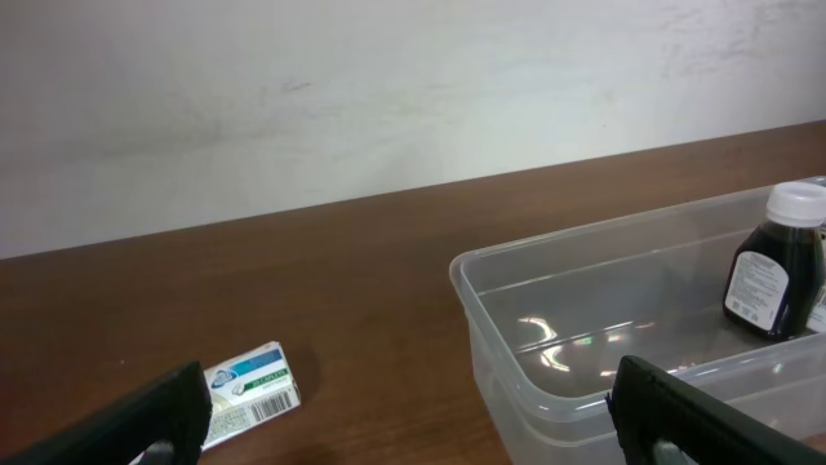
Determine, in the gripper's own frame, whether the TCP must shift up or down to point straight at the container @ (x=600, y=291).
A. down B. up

A

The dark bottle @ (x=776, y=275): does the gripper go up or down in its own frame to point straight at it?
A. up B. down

B

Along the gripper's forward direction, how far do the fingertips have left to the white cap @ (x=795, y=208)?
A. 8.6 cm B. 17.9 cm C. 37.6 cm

B

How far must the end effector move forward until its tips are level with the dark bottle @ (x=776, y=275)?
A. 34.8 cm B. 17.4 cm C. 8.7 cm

B

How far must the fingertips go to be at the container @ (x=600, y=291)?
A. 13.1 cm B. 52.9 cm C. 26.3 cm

C

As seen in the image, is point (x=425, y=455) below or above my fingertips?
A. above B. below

B

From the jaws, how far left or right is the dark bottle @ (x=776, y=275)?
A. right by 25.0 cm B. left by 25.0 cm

A

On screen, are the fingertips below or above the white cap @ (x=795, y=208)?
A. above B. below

B

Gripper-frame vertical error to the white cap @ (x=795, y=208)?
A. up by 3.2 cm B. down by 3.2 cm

B

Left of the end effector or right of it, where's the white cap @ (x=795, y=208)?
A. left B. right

B

